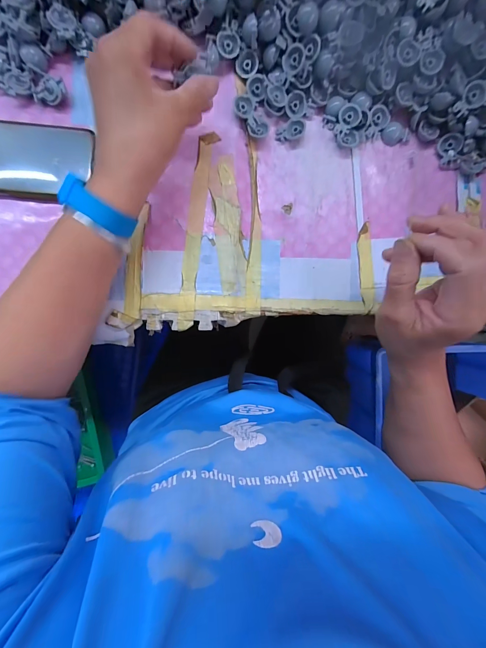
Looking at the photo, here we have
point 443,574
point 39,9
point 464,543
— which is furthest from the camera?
point 39,9

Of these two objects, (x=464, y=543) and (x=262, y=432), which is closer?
(x=464, y=543)

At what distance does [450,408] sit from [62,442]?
1.282 feet

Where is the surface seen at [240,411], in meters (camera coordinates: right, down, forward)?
(-0.003, 0.105, 0.340)

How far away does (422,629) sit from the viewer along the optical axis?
150 mm

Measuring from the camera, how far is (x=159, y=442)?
0.265 metres

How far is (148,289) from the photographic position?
0.313m

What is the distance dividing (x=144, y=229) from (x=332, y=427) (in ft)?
0.968

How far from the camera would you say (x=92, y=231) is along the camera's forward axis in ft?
0.757

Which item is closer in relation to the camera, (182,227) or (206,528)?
(206,528)

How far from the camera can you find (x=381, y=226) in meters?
0.330

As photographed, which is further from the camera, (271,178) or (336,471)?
(271,178)

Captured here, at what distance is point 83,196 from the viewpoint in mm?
229

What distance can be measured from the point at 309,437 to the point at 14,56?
486 mm

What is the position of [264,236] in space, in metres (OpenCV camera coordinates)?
(0.025, -0.103, 0.331)

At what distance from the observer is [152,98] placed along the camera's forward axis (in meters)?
0.216

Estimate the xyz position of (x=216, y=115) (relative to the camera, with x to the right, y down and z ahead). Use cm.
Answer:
(-2.9, -23.2, 31.6)

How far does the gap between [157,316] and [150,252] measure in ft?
0.233

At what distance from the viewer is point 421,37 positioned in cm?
29.1

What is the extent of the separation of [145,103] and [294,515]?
0.330m

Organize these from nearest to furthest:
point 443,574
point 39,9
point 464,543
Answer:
point 443,574 < point 464,543 < point 39,9

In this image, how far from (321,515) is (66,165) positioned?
1.337ft

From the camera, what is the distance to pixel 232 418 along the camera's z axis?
32.8 cm
